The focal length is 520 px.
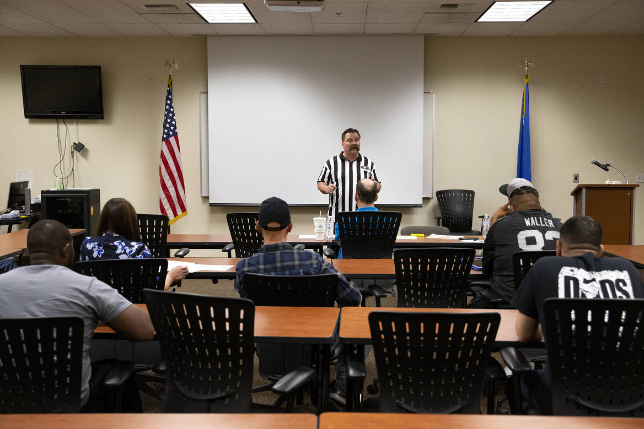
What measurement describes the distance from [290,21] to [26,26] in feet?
11.2

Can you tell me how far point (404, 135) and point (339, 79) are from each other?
1.17m

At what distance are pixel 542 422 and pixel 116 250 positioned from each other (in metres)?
2.46

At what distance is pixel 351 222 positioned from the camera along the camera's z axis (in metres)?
4.12

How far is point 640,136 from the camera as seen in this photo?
23.3 feet

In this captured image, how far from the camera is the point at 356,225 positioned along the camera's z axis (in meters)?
4.12

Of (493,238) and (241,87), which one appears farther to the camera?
(241,87)

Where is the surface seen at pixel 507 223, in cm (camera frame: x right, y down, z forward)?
(119, 6, 332)

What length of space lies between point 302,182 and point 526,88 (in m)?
3.26

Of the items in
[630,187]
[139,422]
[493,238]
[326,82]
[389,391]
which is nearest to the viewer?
[139,422]

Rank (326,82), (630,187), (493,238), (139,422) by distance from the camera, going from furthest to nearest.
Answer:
(326,82), (630,187), (493,238), (139,422)

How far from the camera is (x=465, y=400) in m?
1.79

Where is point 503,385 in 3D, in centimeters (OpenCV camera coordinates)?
(111, 104, 316)

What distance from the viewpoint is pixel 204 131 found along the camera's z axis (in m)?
7.28

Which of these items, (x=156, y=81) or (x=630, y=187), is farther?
(x=156, y=81)

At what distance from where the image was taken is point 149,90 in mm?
7264

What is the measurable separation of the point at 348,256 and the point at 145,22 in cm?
422

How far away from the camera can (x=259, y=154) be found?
7184 mm

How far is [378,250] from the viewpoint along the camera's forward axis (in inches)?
167

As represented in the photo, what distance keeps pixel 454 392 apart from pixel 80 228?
6.03 metres

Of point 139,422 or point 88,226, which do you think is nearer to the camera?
point 139,422

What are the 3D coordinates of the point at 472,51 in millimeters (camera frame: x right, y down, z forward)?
(2038, -2214, 7048)

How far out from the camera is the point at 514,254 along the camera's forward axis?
114 inches
